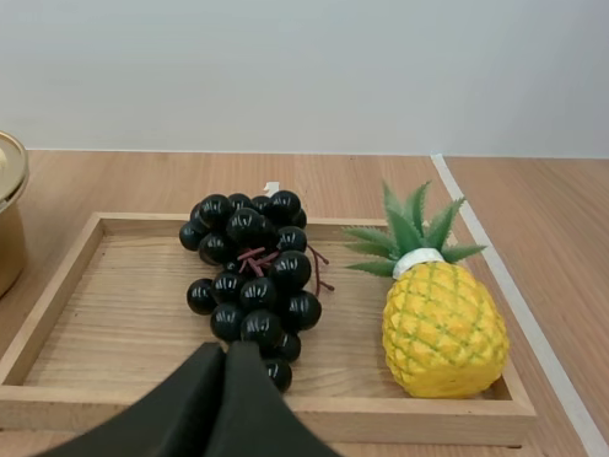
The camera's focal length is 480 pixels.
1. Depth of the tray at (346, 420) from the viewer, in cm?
It's 22.2 centimetres away.
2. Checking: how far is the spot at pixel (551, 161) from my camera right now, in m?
About 0.490 metres from the camera.
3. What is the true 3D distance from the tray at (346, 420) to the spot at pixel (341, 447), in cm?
About 1.7 centimetres apart.
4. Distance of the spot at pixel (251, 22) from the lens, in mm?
Roughly 411 millimetres from the viewpoint.
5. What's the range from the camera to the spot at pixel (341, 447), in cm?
Maybe 22.8 centimetres.
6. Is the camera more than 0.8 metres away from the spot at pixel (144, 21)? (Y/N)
N
